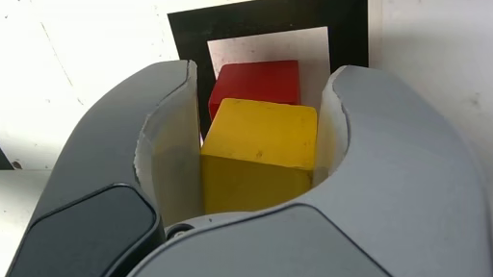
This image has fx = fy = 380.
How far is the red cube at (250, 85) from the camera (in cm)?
18.3
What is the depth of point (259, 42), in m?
0.195
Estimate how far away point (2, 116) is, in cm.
27.6
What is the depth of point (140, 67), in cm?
22.1
